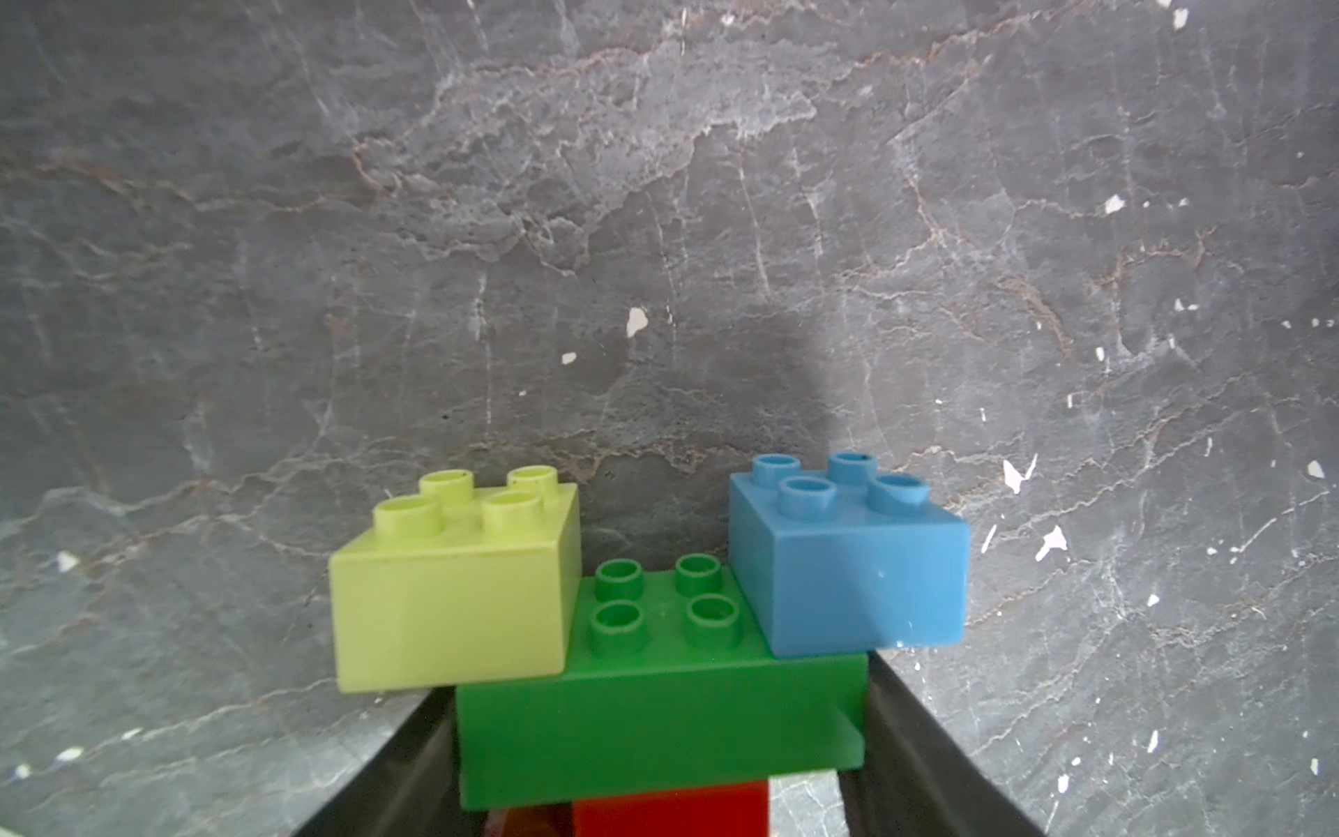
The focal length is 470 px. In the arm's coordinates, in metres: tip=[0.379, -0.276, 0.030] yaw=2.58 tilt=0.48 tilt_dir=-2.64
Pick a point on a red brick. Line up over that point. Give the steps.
Red brick: at (669, 810)
Going straight down, the gripper lands at: (668, 665)
Error right in the picture ≈ -0.006 m
Error up in the picture ≈ -0.010 m
Picture right, in the arm's axes = (cos(yaw), sin(yaw)) = (cos(2.58), sin(2.58)) = (-0.846, 0.533)
Picture up, in the arm's axes = (-sin(yaw), cos(yaw)) = (-0.533, -0.846)
Move = error right × picture right + error up × picture up = -0.006 × (-0.846, 0.533) + (-0.010) × (-0.533, -0.846) = (0.010, 0.005) m
Goal = tip + move = (0.379, -0.276) + (0.010, 0.005) = (0.389, -0.271) m
Distance to move = √(0.010² + 0.005²) = 0.011 m
Lined up before moving (within 0.02 m)? 0.011 < 0.02, so yes
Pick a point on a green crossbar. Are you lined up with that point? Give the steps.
Green crossbar: at (653, 732)
Going straight down, the gripper lands at: (668, 665)
Error right in the picture ≈ -0.009 m
Error up in the picture ≈ 0.005 m (measured parallel to the ground, though from here the point appears below the landing spot)
Picture right, in the arm's axes = (cos(yaw), sin(yaw)) = (cos(2.58), sin(2.58)) = (-0.846, 0.533)
Picture up, in the arm's axes = (-sin(yaw), cos(yaw)) = (-0.533, -0.846)
Move = error right × picture right + error up × picture up = -0.009 × (-0.846, 0.533) + 0.005 × (-0.533, -0.846) = (0.005, -0.009) m
Goal = tip + move = (0.379, -0.276) + (0.005, -0.009) = (0.384, -0.285) m
Distance to move = √(0.005² + (-0.009)²) = 0.010 m
Lined up (within 0.02 m)? 0.010 < 0.02, so yes
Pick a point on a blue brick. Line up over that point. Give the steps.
Blue brick: at (855, 572)
Going straight down, the gripper lands at: (668, 665)
Error right in the picture ≈ 0.022 m
Error up in the picture ≈ 0.027 m
Picture right, in the arm's axes = (cos(yaw), sin(yaw)) = (cos(2.58), sin(2.58)) = (-0.846, 0.533)
Picture up, in the arm's axes = (-sin(yaw), cos(yaw)) = (-0.533, -0.846)
Move = error right × picture right + error up × picture up = 0.022 × (-0.846, 0.533) + 0.027 × (-0.533, -0.846) = (-0.033, -0.011) m
Goal = tip + move = (0.379, -0.276) + (-0.033, -0.011) = (0.346, -0.287) m
Distance to move = √((-0.033)² + (-0.011)²) = 0.035 m
Lined up before moving (within 0.02 m)? 0.035 ≥ 0.02, so no
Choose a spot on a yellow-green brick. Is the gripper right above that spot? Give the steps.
Yellow-green brick: at (450, 608)
Going straight down, the gripper lands at: (668, 665)
Error right in the picture ≈ -0.037 m
Error up in the picture ≈ 0.025 m
Picture right, in the arm's axes = (cos(yaw), sin(yaw)) = (cos(2.58), sin(2.58)) = (-0.846, 0.533)
Picture up, in the arm's axes = (-sin(yaw), cos(yaw)) = (-0.533, -0.846)
Move = error right × picture right + error up × picture up = -0.037 × (-0.846, 0.533) + 0.025 × (-0.533, -0.846) = (0.018, -0.041) m
Goal = tip + move = (0.379, -0.276) + (0.018, -0.041) = (0.397, -0.317) m
Distance to move = √(0.018² + (-0.041)²) = 0.045 m
Lined up (within 0.02 m)? 0.045 ≥ 0.02, so no
